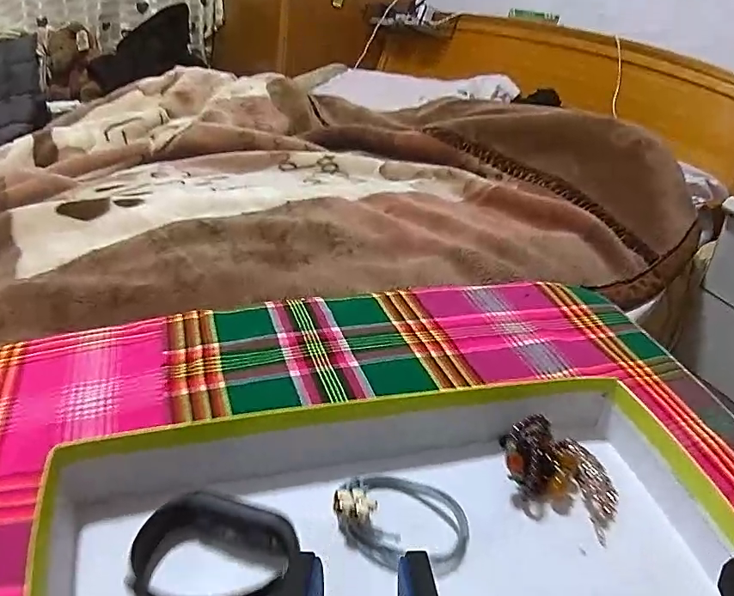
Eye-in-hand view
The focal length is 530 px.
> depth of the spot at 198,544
roughly 0.184 m
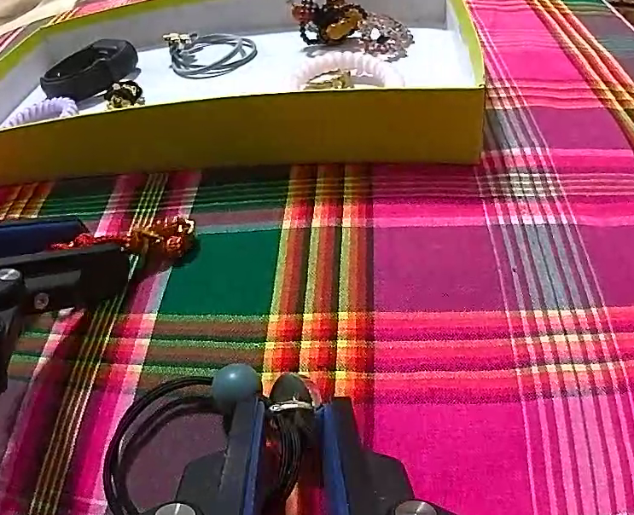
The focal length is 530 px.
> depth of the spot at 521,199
roughly 0.179 m
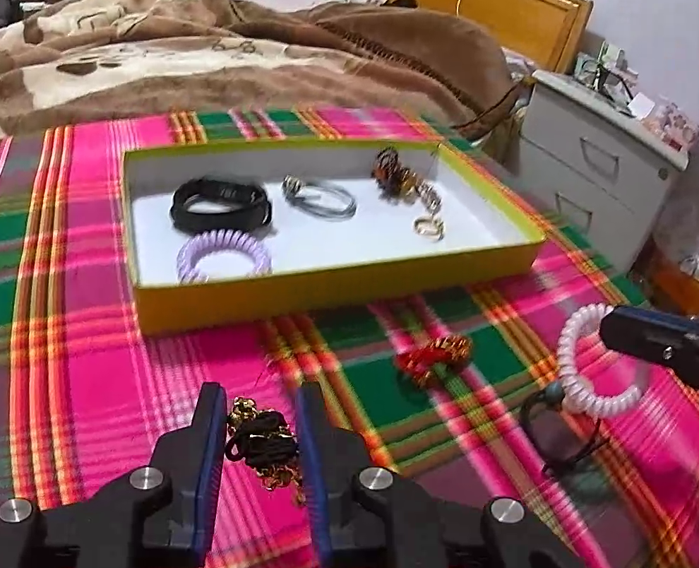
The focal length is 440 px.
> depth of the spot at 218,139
roughly 0.377 m
